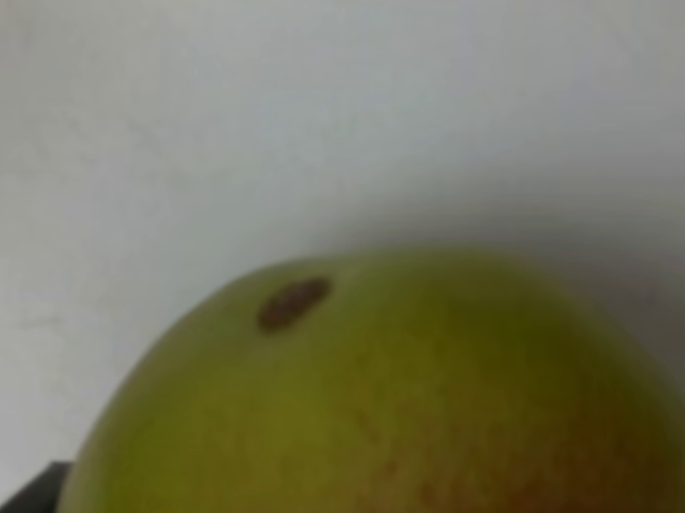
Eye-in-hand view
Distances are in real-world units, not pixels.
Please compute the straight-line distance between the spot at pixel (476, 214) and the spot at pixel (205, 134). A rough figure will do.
41 millimetres.
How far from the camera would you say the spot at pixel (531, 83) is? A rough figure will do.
129 millimetres.
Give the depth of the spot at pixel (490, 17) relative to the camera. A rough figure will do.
129 millimetres.
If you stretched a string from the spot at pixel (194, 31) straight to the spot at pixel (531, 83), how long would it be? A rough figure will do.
48 millimetres.
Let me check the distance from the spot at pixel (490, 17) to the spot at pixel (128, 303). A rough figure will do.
67 millimetres.
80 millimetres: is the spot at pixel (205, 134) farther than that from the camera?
Yes.
